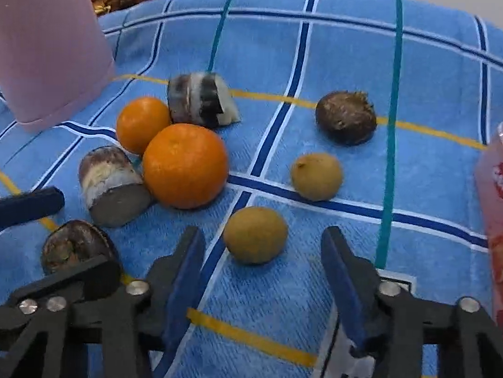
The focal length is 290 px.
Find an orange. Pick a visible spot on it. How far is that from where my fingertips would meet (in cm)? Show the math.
Where the fingertips would meet: pixel (263, 238), depth ≈ 12.9 cm
Orange: pixel (186, 161), depth ≈ 13.6 cm
Forward = object depth - fingertip depth = 13.6 - 12.9 = 0.7 cm
Right of the fingertips ≈ -3.7 cm
Down from the fingertips ≈ -3.6 cm
Straight-line distance = sqrt(forward^2 + right^2 + down^2) = sqrt(0.7^2 + (-3.7)^2 + (-3.6)^2) = 5.2 cm
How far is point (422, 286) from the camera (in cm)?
10.9
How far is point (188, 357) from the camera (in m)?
0.098
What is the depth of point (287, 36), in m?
0.223
